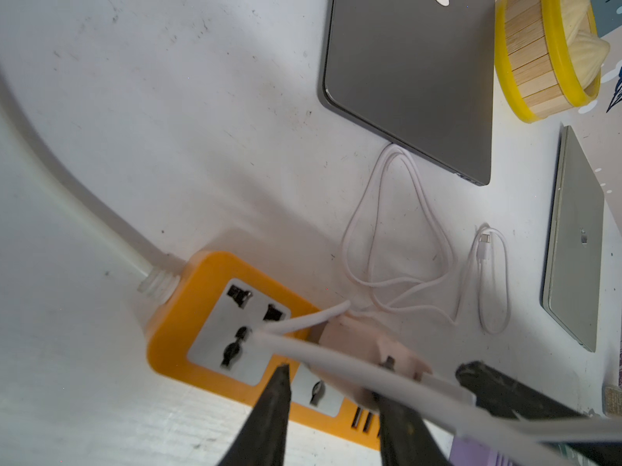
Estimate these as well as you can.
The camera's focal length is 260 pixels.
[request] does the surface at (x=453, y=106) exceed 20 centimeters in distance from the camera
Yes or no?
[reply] yes
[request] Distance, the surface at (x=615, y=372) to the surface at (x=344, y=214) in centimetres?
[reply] 75.1
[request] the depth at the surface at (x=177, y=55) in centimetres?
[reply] 13.6
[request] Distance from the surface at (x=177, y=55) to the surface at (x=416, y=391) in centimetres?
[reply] 17.2
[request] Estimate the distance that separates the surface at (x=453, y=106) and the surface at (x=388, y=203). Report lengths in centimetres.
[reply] 11.9
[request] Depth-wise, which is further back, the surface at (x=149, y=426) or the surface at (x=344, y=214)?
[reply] surface at (x=344, y=214)
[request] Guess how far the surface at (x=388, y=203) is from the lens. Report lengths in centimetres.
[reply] 20.4
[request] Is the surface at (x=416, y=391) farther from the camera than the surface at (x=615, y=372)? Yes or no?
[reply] no
